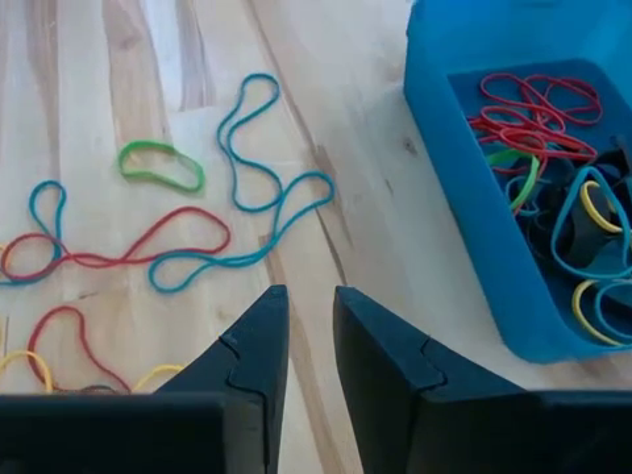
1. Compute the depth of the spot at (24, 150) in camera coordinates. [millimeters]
Around 313 mm.
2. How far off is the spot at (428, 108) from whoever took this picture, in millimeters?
It's about 305 mm away.
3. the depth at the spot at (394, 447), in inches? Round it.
3 in from the camera.
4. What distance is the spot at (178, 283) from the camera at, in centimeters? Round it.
I'd say 27 cm.
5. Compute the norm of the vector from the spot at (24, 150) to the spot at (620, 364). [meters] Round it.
approx 0.43 m
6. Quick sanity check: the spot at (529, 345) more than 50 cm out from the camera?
no
